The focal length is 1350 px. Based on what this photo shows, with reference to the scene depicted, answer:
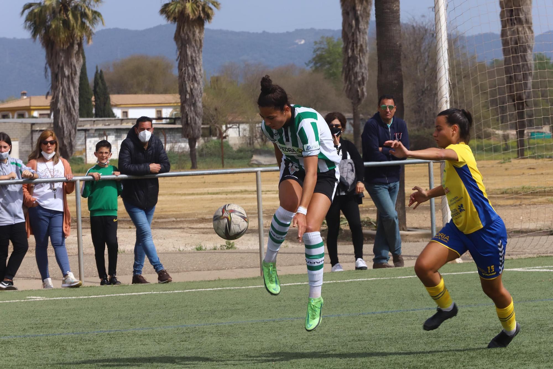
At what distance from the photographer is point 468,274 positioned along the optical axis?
16.6 metres

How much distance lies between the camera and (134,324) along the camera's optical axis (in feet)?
40.7

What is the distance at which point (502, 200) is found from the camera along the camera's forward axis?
3537 cm

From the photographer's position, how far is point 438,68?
19797 millimetres

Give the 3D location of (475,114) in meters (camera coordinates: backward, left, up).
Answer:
(-26.77, -3.95, 1.39)

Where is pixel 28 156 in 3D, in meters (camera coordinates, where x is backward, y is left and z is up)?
(-18.58, 3.40, 0.38)

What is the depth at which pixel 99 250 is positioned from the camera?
58.2ft

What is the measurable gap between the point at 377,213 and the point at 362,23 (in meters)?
61.0

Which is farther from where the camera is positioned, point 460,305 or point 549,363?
point 460,305

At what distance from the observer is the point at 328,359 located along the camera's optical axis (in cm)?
905

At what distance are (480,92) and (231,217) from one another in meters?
8.71

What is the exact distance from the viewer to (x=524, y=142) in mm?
27016

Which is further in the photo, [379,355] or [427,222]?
[427,222]

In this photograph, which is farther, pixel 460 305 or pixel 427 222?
pixel 427 222

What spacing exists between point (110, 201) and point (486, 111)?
10.7m

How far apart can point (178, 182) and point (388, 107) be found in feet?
182

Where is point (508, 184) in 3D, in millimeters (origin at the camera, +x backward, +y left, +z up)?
(-48594, -8352, -15)

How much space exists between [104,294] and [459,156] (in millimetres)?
7932

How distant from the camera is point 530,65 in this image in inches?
971

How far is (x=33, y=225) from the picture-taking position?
17.6 metres

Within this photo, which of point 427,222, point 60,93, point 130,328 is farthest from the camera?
point 60,93

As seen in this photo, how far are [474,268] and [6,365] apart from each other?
30.5 ft

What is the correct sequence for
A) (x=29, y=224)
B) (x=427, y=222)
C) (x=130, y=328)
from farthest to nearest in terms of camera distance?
1. (x=427, y=222)
2. (x=29, y=224)
3. (x=130, y=328)
